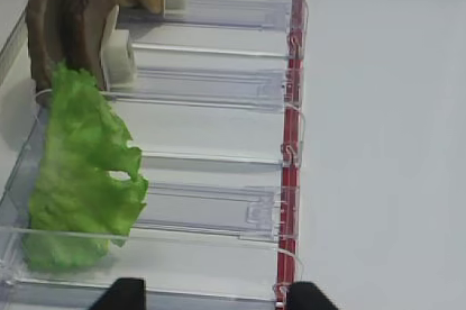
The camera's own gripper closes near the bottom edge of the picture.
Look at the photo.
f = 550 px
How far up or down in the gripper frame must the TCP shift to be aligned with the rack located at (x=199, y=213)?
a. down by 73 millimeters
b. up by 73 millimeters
a
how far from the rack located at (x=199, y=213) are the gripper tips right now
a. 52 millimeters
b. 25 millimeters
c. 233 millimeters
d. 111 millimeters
c
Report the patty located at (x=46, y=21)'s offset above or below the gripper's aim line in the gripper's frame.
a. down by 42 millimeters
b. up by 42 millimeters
b
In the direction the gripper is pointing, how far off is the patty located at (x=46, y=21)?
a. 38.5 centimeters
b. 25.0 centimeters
b
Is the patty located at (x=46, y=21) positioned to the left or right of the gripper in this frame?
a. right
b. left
b
